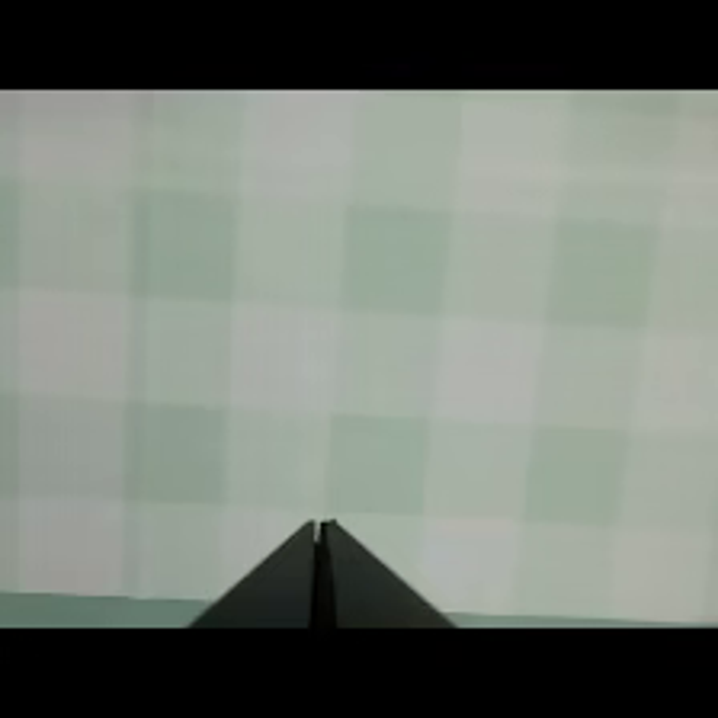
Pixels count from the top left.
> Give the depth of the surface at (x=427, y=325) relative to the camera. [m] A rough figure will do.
Maybe 0.29m.
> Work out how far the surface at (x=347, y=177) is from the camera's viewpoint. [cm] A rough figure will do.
About 28cm from the camera.
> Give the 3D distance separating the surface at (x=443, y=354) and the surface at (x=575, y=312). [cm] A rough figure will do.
Estimated: 5cm.
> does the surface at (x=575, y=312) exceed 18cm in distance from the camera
yep
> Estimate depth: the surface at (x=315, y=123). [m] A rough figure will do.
I'd estimate 0.28m.
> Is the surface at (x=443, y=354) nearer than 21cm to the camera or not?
nope
